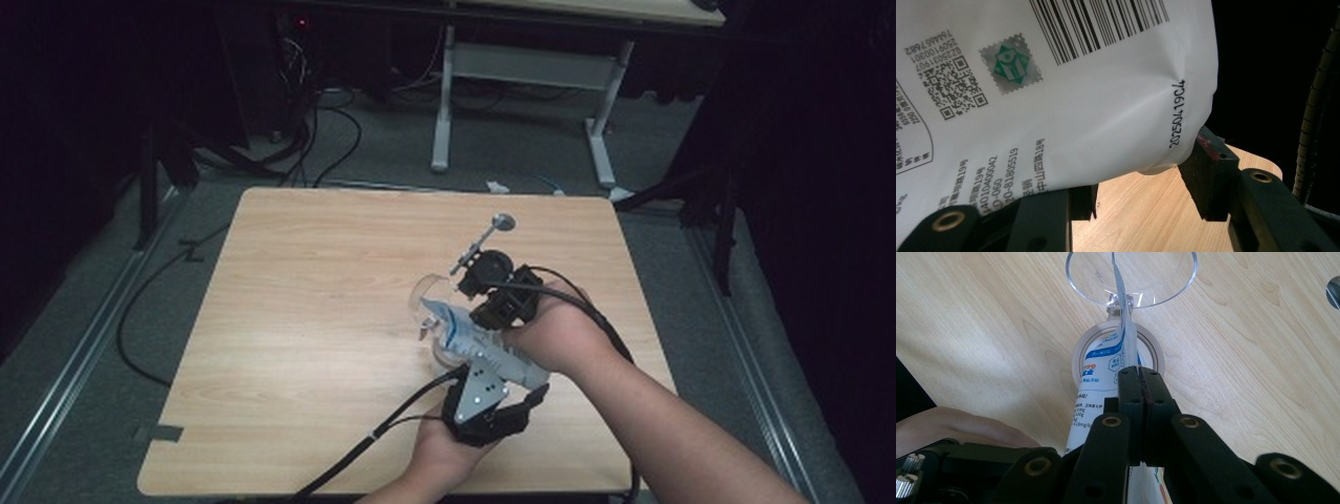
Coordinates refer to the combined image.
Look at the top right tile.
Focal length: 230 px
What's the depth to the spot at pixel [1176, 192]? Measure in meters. approx. 0.267 m
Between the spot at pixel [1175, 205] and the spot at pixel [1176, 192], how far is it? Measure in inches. approx. 0.8 in
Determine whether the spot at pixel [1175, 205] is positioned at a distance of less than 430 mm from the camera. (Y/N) Y
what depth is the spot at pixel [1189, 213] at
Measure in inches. approx. 9.6 in
